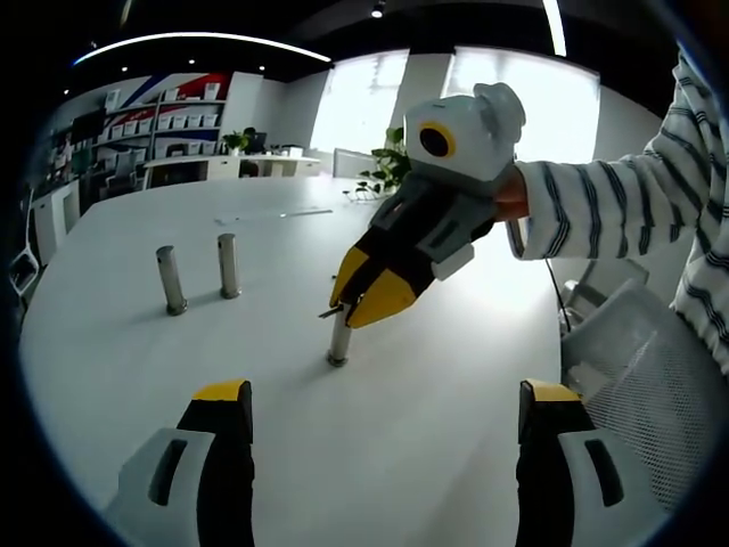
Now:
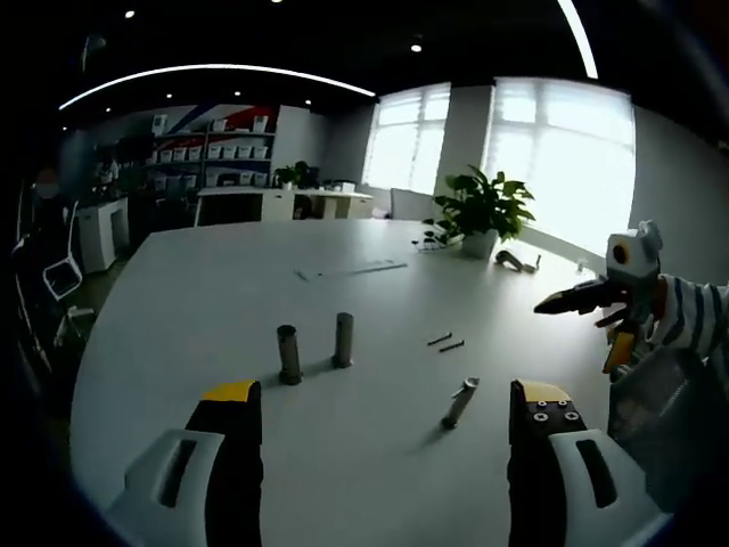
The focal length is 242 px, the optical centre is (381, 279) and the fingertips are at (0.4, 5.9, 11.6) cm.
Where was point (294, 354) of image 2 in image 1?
[174, 278]
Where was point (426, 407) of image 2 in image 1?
[310, 339]
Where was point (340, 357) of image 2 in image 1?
[225, 286]
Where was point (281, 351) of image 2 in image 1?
[162, 277]
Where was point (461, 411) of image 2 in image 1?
[347, 342]
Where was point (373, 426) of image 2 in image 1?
[244, 357]
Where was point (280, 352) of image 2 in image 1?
[162, 279]
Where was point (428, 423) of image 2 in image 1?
[311, 356]
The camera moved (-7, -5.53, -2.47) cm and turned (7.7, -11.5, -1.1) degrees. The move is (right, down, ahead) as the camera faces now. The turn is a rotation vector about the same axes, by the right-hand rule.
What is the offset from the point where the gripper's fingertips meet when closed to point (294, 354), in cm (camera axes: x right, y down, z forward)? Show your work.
Match in image 1: (174, 278)
Lens distortion: too large to triangulate
Depth ≈ 22.1 cm
Right of the camera ≈ -8.6 cm
Down from the camera ≈ 7.5 cm
From the fingertips = (right, down, depth) − fingertips = (-8.6, 7.5, 22.1) − (0.4, 5.9, 11.6) = (-9.0, 1.6, 10.5) cm
Would closing now pinch that exact spot? no
